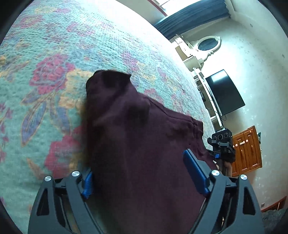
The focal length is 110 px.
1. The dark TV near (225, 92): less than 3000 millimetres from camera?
Yes.
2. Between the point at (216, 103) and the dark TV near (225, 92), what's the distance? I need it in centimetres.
26.1 centimetres.
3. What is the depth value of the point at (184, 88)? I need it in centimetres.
43.6 centimetres.
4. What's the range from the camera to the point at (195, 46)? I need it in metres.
1.810 metres.
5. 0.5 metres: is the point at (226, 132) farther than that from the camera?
No.
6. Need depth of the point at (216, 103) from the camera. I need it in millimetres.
1423 millimetres.
